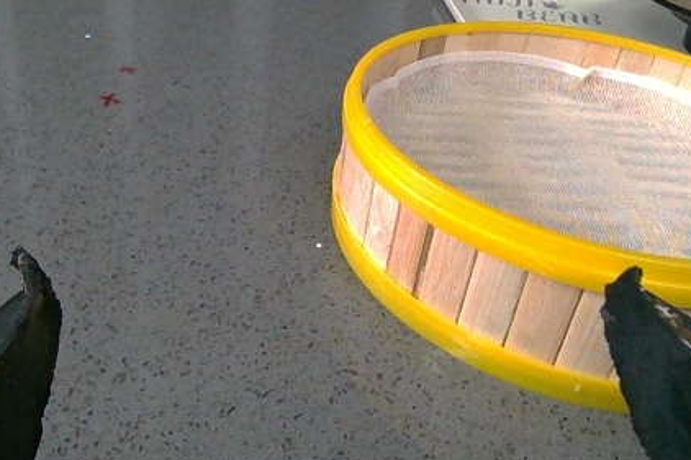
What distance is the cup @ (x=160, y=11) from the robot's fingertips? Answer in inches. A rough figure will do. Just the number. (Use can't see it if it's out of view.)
can't see it
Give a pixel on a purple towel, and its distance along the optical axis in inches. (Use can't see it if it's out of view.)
can't see it
Looking down the gripper's axis, how far ahead of the tips is the yellow-rimmed bamboo steamer basket @ (x=564, y=172)? Answer in inches. A rough figure will do. Just the number. (Use can't see it if it's out of view.)
8
